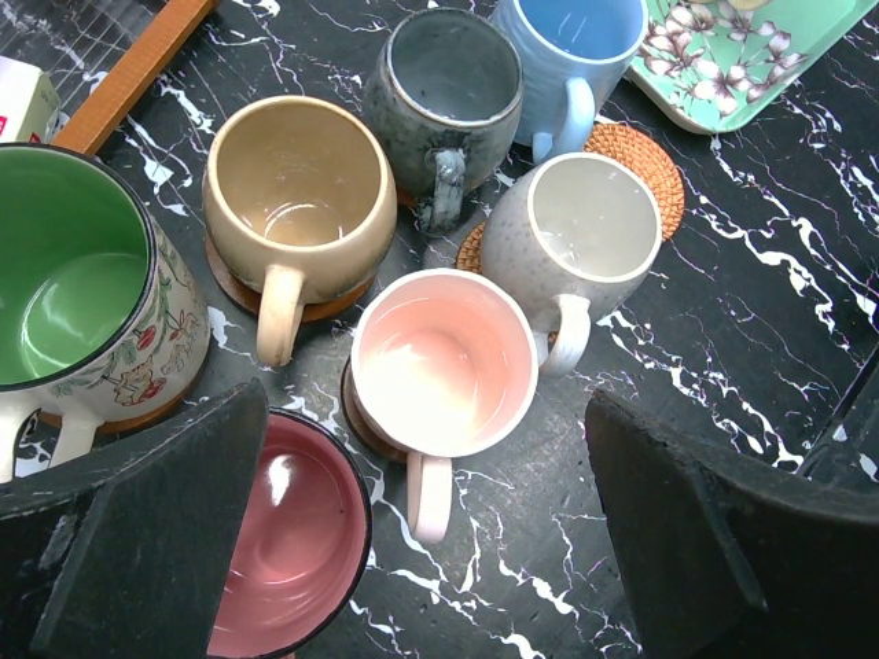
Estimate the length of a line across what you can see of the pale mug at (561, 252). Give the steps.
Actual span ~ 8.7 cm
Endpoints: (498, 203), (623, 301)
Span in the image = sqrt((623 - 498)**2 + (301 - 203)**2) = 159 px
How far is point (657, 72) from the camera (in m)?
0.44
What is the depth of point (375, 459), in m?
0.33
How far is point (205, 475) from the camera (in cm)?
11.2
